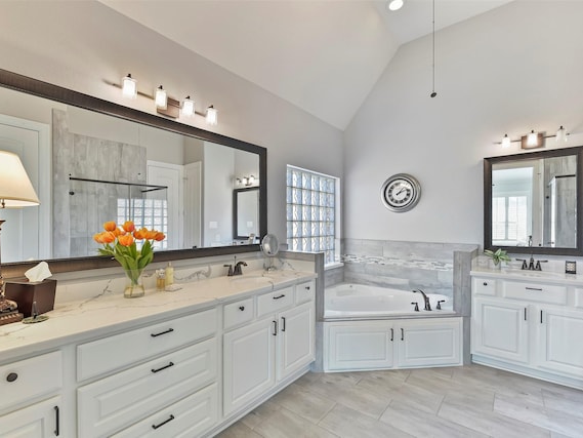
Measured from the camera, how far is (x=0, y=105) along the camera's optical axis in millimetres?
1431

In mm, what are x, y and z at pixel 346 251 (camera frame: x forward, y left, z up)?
(4372, -820, -493)

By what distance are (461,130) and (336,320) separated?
2.74 metres

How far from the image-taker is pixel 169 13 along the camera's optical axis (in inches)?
80.9

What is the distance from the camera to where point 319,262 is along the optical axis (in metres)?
2.70

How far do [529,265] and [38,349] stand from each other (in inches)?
158

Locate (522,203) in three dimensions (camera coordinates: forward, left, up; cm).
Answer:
(326, -250, 17)

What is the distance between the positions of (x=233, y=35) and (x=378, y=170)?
2.61 metres

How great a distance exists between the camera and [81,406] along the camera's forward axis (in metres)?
1.21

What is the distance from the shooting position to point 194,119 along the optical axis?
237 centimetres

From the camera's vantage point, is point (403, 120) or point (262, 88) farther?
point (403, 120)

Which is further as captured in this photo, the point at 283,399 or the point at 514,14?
the point at 514,14

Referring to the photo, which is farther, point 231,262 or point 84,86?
point 231,262

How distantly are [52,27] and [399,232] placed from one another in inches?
155

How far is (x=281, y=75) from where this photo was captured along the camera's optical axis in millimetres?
3011

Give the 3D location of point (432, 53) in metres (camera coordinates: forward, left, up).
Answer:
(3.72, -1.78, 2.08)

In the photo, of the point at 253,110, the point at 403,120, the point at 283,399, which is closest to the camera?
the point at 283,399

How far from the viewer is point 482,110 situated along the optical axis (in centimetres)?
347

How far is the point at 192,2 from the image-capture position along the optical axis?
2.09 metres

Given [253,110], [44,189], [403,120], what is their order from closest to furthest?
1. [44,189]
2. [253,110]
3. [403,120]

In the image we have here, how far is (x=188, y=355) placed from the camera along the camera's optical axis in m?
1.62

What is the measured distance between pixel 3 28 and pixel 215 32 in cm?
136

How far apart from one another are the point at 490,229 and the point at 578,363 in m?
1.40
